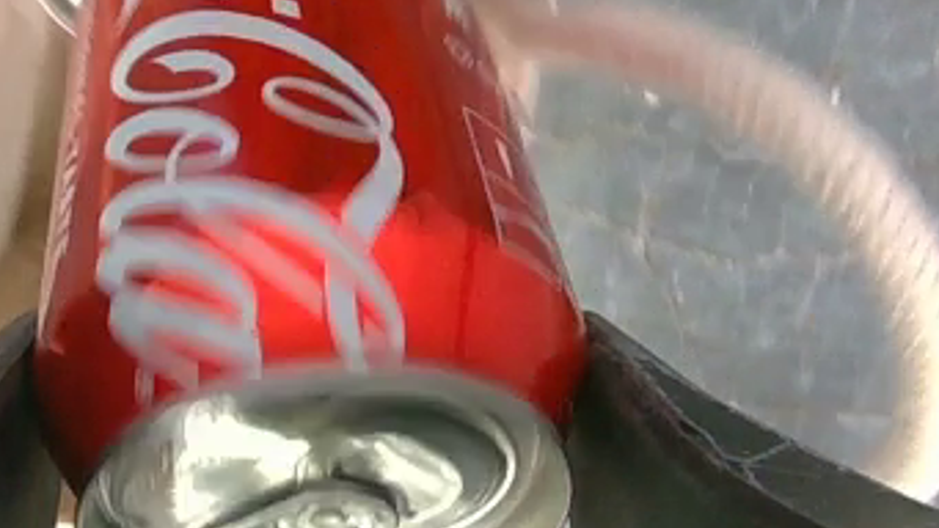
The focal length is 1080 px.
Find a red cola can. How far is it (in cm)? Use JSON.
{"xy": [309, 347], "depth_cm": 10.4}
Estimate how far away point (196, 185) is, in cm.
11.2
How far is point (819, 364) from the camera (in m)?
0.400
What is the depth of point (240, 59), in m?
0.124
